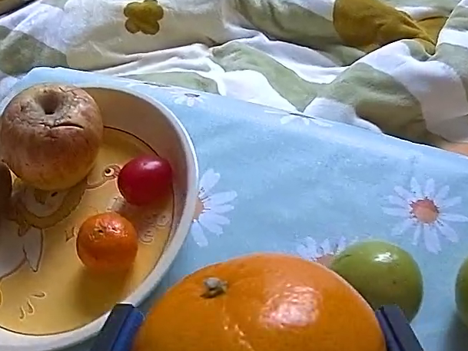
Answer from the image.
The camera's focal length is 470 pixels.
To crop this photo so the red cherry tomato near (143, 180) stays in but the wrinkled brown apple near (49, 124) is cut off, which side should I trim from, right or left?
Answer: Left.
Asked to hand over the right-hand one of the two as seen in the picture, which would you give, the red cherry tomato near (143, 180) or the wrinkled brown apple?
Answer: The red cherry tomato.
The red cherry tomato near (143, 180) is bigger than the wrinkled brown apple in real life: true or false?
Answer: False.
Pushing a blind up over this picture from the bottom, which disappears first: the wrinkled brown apple or the red cherry tomato near (143, 180)?
Answer: The red cherry tomato.
Would the wrinkled brown apple fit inside a box that only just holds the red cherry tomato near (143, 180)?
Answer: No.
